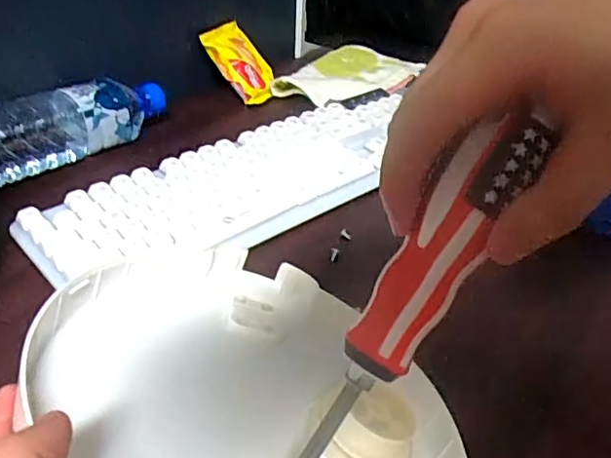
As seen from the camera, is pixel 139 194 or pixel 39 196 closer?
pixel 139 194

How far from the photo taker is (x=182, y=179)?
471mm

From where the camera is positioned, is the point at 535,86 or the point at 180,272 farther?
the point at 180,272

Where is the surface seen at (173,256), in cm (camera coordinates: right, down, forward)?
(-9.1, 1.9, 39.5)

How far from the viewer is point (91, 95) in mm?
525

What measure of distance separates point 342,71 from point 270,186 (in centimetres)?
34.1

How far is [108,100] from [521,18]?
442 millimetres

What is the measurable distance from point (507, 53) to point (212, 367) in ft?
0.67

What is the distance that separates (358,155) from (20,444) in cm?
42.0

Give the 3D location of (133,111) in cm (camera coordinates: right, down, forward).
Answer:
(-16.9, -11.5, 55.7)

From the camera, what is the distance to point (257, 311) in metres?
0.35

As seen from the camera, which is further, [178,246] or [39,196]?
[39,196]

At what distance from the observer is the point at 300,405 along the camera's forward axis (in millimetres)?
293

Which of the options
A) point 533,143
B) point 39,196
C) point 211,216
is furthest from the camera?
point 39,196

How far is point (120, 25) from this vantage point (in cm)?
60.7

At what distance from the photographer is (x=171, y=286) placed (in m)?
0.36

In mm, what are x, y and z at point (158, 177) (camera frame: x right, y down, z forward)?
(-122, -42, 471)

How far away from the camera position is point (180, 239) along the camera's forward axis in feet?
1.36

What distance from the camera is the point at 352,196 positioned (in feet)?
1.63

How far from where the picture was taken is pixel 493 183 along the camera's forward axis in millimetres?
184

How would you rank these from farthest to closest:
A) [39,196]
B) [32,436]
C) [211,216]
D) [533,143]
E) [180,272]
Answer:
[39,196] > [211,216] > [180,272] > [533,143] > [32,436]

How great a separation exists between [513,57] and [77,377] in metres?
0.21

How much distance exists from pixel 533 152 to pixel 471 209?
0.03 meters
